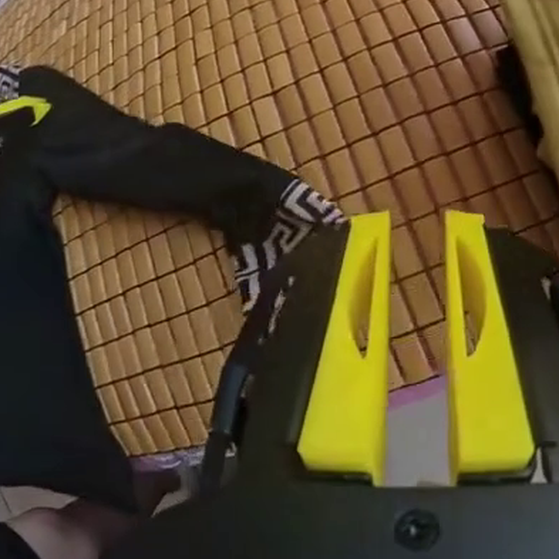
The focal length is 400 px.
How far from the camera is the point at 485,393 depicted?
0.209 feet

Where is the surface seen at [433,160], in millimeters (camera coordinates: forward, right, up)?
(292, 120, 95)

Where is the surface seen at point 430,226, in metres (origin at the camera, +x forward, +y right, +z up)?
(0.293, 0.116, 0.040)

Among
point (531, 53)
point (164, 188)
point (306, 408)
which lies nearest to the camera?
point (306, 408)

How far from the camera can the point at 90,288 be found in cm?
44.1

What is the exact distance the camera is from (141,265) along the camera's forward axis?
16.13 inches

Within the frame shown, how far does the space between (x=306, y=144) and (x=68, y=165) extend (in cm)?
29.5

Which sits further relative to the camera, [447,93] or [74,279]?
[74,279]

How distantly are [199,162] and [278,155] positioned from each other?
74 mm

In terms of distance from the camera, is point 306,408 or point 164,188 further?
point 164,188

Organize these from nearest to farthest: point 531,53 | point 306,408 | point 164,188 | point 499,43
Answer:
point 306,408
point 531,53
point 499,43
point 164,188

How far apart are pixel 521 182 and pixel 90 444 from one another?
513 mm

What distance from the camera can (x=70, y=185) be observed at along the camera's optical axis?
443 millimetres

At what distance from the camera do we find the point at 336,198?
1.069 feet

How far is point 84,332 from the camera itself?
0.44 meters

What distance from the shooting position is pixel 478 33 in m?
0.27

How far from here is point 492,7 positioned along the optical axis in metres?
0.27

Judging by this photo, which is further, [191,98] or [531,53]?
[191,98]

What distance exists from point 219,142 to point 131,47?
219 millimetres

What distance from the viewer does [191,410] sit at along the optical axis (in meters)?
0.39

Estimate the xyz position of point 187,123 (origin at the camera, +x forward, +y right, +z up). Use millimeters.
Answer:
(392, -101, 152)

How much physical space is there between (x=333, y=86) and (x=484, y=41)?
143 millimetres

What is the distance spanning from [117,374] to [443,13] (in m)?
0.48
